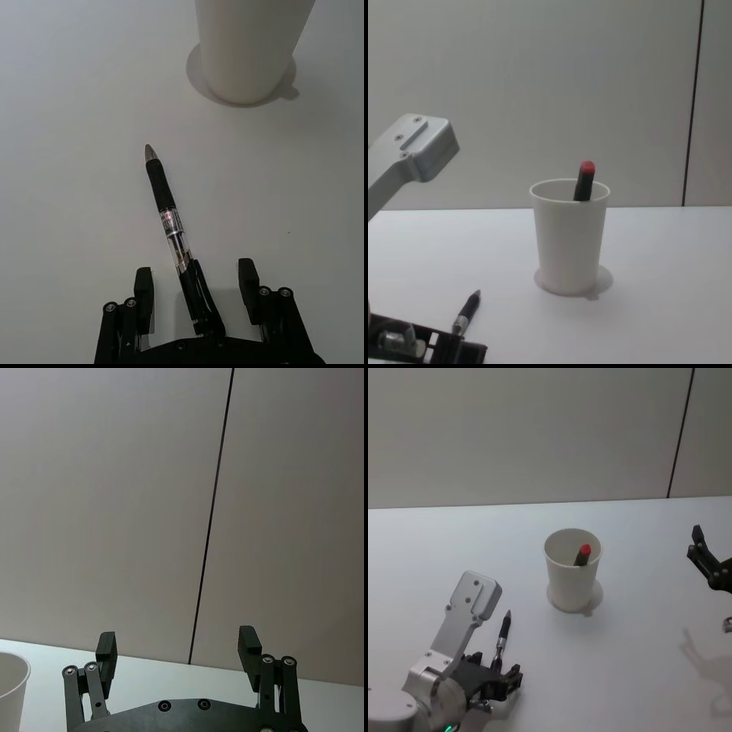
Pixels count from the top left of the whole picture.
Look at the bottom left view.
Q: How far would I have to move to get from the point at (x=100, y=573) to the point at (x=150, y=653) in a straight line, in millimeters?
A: 174 millimeters
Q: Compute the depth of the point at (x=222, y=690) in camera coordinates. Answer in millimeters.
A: 486 millimeters
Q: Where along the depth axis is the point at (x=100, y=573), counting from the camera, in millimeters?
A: 515 millimeters
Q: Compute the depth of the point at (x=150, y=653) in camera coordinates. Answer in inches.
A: 21.4 inches
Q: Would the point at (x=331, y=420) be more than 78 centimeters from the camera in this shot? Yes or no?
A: no
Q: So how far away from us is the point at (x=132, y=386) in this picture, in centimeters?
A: 45.2 centimeters
